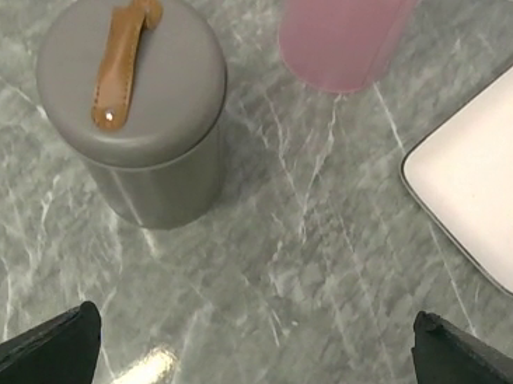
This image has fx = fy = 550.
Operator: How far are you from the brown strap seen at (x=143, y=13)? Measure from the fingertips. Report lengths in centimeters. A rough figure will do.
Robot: Straight-line range from the fingertips to the brown strap seen at (x=143, y=13): 22 cm.
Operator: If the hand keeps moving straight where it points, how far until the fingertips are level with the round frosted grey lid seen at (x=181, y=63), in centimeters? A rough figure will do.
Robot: Ignoring sideways offset, the round frosted grey lid seen at (x=181, y=63) is ahead of the fingertips along the gripper's pointing direction by 20 cm.
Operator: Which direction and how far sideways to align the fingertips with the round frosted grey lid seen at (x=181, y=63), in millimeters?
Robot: Lining my fingers up with the round frosted grey lid seen at (x=181, y=63) takes a sideways move of 50 mm left.
